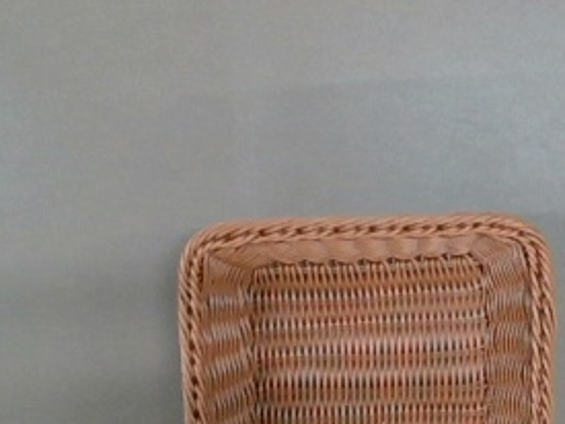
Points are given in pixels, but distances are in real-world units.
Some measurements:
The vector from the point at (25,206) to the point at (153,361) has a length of 14.3 centimetres.
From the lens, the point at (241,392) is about 57.9 centimetres away.
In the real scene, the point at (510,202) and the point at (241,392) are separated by 23.6 centimetres, point to point.
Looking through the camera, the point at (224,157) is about 58.6 centimetres away.
